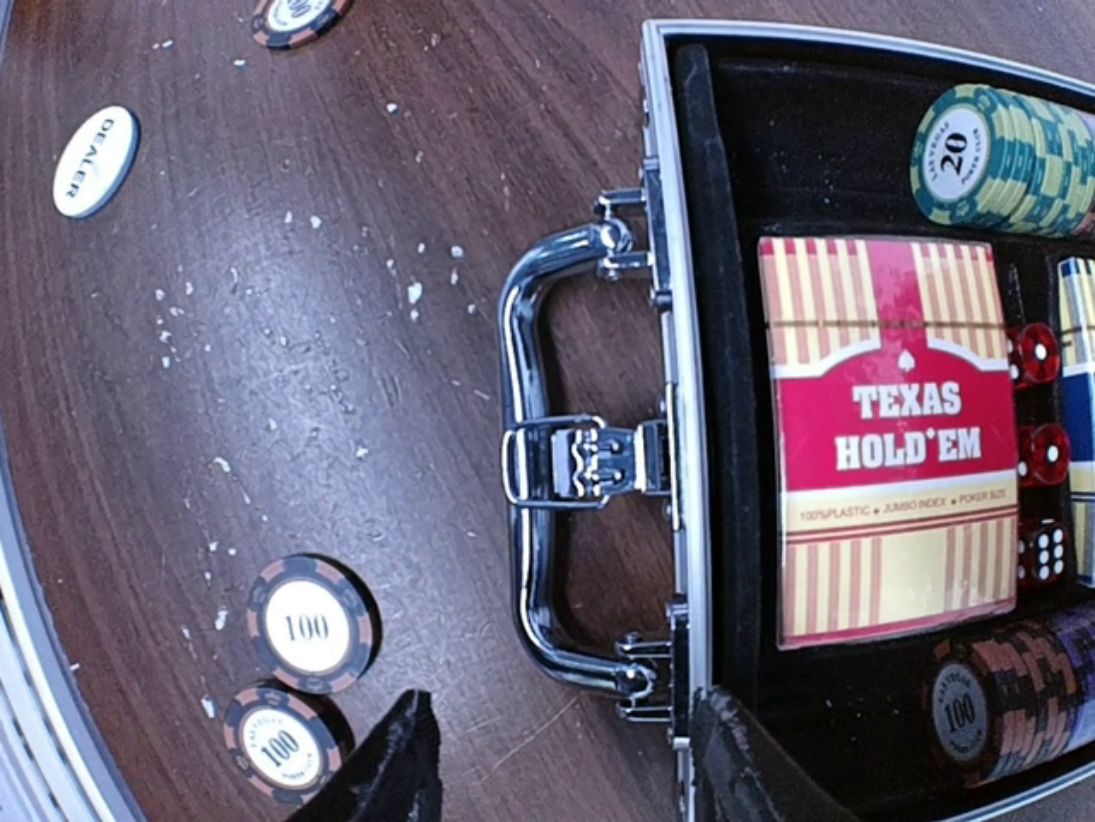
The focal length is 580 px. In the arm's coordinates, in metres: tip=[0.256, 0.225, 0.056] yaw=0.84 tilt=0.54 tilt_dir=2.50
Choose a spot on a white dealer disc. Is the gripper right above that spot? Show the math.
White dealer disc: at (96, 158)
Spot straight below the gripper: (571, 669)
Gap right in the picture: about -0.179 m
Gap up in the picture: about 0.162 m
Picture right, in the arm's axes = (cos(yaw), sin(yaw)) = (cos(0.84), sin(0.84)) = (0.667, 0.745)
Picture up, in the arm's axes = (-sin(yaw), cos(yaw)) = (-0.745, 0.667)
Move = gap right * picture right + gap up * picture up = -0.179 * (0.667, 0.745) + 0.162 * (-0.745, 0.667) = (-0.240, -0.025) m
New position = tip + move = (0.256, 0.225) + (-0.240, -0.025) = (0.016, 0.200) m
Length of the move = sqrt((-0.240)^2 + (-0.025)^2) = 0.241 m
Lined up (within 0.02 m)? 0.241 >= 0.02, so no
